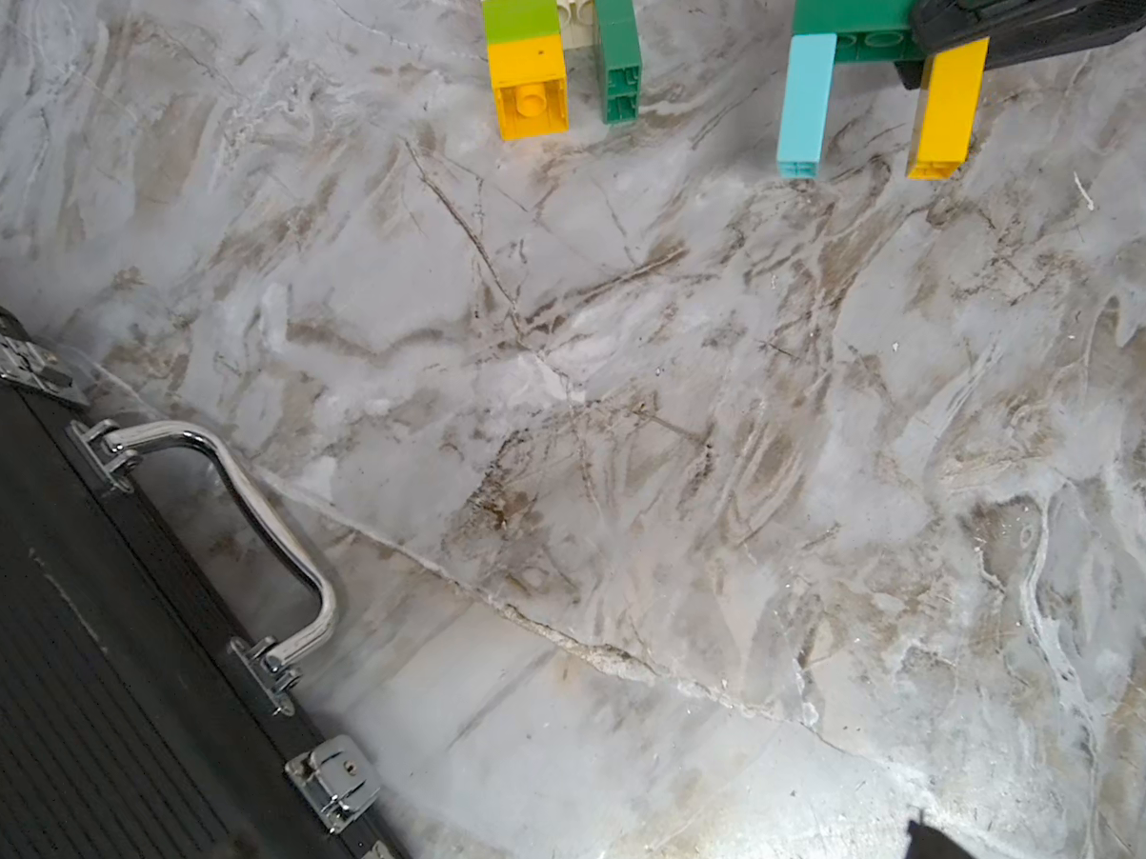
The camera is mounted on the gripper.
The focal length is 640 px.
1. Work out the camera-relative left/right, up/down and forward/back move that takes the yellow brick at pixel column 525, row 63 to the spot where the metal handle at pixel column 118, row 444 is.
0.162 m left, 0.150 m down, 0.011 m back
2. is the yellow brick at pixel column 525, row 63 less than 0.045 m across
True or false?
True
